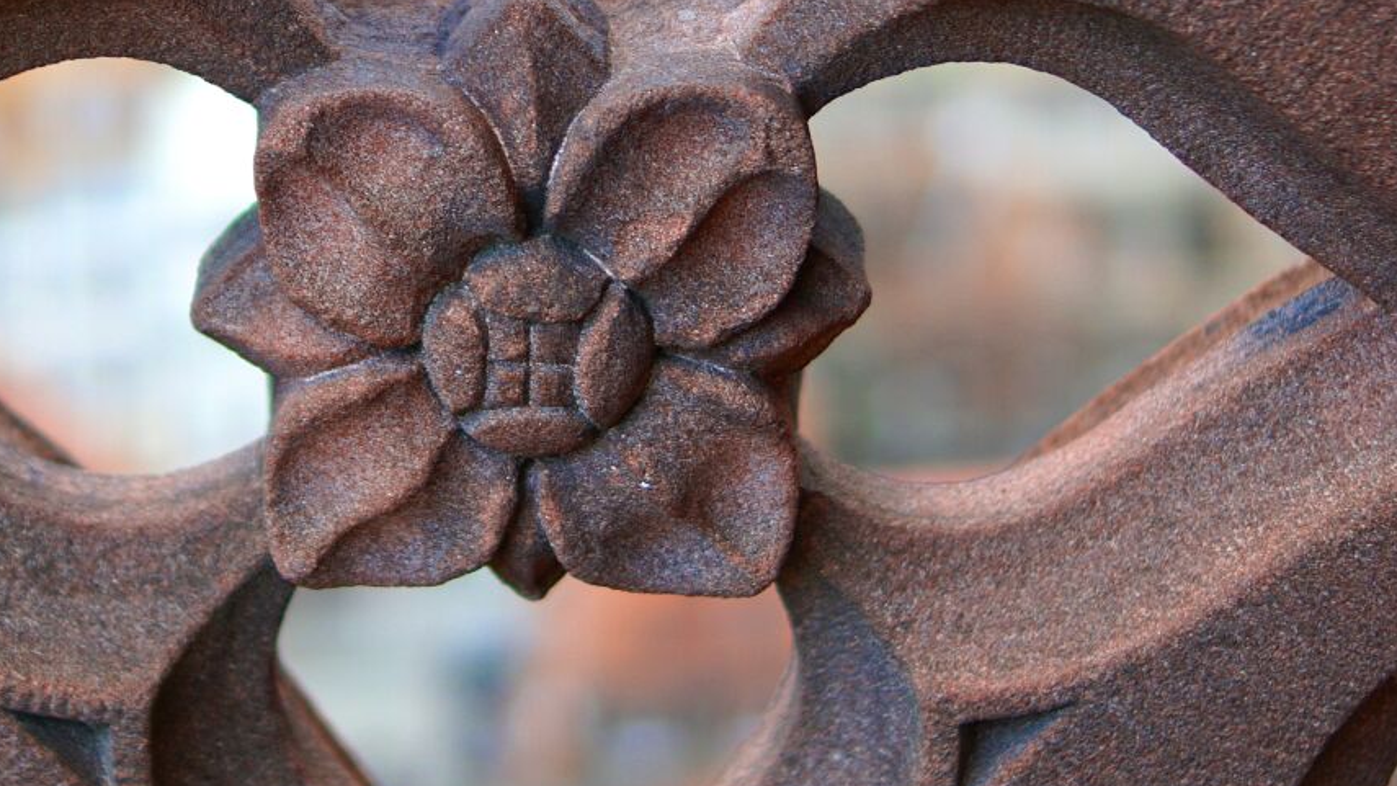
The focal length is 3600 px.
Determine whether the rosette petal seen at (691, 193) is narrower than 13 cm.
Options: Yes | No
Yes
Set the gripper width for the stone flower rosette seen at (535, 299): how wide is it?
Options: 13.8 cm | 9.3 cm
13.8 cm
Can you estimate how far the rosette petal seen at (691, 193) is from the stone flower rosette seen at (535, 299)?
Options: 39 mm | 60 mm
39 mm
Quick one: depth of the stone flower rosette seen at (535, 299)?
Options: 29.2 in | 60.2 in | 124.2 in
29.2 in
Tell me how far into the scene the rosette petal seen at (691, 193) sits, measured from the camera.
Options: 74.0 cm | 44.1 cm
74.0 cm
